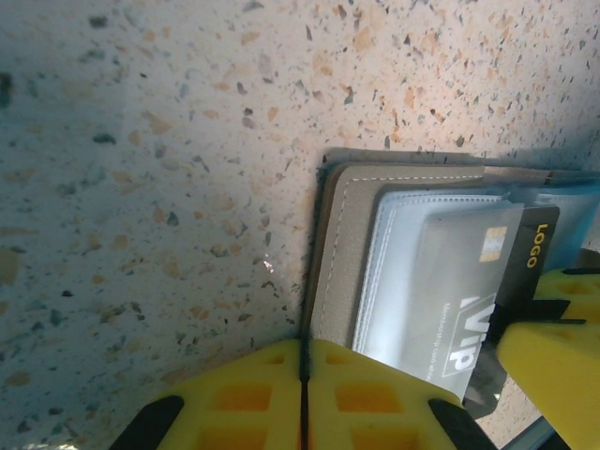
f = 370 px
The depth of point [435, 229] is 0.100 meters.
The depth of point [531, 149] is 0.132 meters.
The depth of point [472, 344] is 0.125 meters.
The depth of point [517, 412] is 0.235 meters.
The depth of point [390, 355] is 0.107 meters.
The depth of point [596, 103] is 0.153 meters.
The direct distance between point [517, 412] and point [496, 88] works out to 0.223 meters.
